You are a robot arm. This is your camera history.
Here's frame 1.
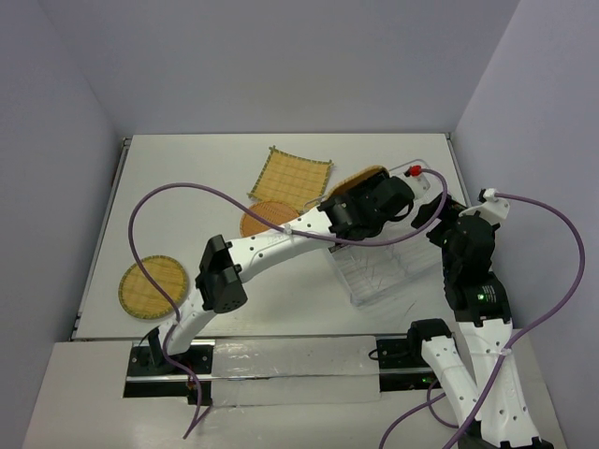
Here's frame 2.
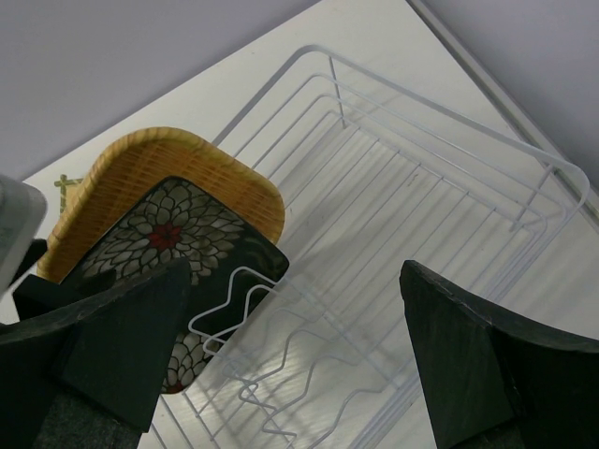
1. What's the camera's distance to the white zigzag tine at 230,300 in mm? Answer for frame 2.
360
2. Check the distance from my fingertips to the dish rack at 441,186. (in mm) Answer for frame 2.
302
